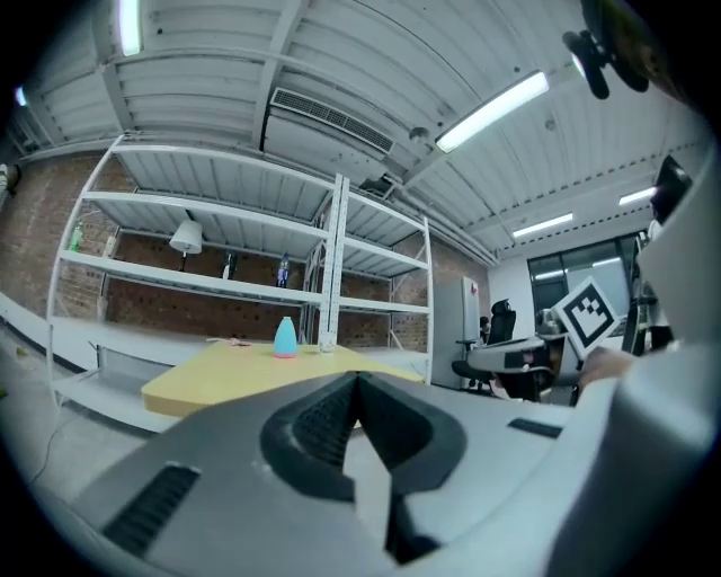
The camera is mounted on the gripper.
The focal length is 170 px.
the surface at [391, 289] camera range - 2.1 meters
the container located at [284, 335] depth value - 0.5 meters
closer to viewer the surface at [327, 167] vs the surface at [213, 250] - the surface at [213, 250]
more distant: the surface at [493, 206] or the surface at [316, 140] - the surface at [493, 206]
